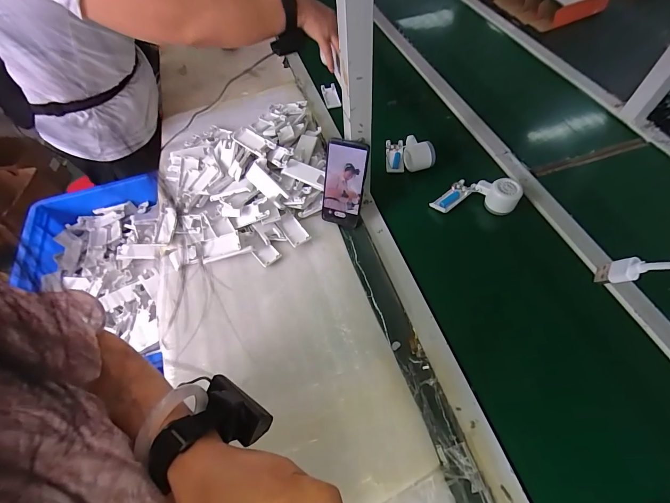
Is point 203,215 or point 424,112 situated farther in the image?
point 424,112

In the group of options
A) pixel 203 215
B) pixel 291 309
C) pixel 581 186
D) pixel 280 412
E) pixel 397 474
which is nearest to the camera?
pixel 397 474

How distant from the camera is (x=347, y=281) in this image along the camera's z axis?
58.3 cm

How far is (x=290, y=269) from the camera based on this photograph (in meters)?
0.608

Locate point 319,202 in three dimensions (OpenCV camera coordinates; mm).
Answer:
(-32, -100, 654)

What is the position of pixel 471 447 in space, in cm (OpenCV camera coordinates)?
(18.8, 27.1, 44.5)

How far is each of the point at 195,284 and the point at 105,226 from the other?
441 millimetres

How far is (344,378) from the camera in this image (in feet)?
1.626

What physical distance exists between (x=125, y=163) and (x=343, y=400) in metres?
0.790

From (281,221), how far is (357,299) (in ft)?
0.717

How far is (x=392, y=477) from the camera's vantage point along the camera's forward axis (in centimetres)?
42.5

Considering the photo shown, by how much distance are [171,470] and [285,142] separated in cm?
61.0

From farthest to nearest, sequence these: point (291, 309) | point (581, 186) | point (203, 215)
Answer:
point (581, 186)
point (203, 215)
point (291, 309)

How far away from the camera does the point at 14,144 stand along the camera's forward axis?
4.854 ft

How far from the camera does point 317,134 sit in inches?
29.46

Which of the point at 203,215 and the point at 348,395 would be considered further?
the point at 203,215

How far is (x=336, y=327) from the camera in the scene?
53.5 centimetres

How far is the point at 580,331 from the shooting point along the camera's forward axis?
0.711 metres

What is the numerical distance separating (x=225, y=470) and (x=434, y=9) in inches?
66.24

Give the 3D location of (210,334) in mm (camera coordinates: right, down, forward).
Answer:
(-216, 144, 558)

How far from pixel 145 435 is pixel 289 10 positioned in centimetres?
65.4

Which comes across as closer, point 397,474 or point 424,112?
point 397,474

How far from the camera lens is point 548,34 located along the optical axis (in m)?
1.058
